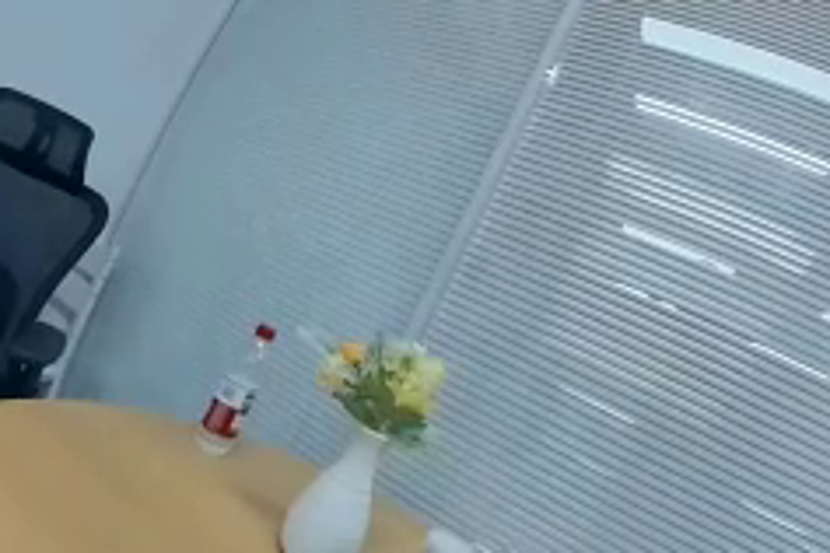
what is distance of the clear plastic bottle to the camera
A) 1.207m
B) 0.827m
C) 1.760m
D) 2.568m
B) 0.827m

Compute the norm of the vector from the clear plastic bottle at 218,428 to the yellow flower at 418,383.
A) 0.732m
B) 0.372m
B) 0.372m

